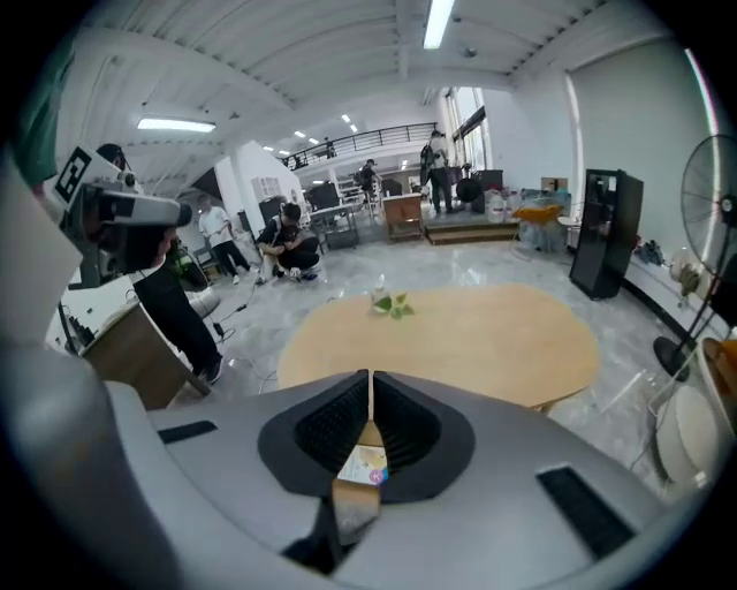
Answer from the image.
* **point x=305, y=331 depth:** 56 centimetres
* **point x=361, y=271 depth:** 216 centimetres
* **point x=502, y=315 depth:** 46 centimetres
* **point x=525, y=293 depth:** 52 centimetres
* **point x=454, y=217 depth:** 304 centimetres
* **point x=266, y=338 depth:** 133 centimetres
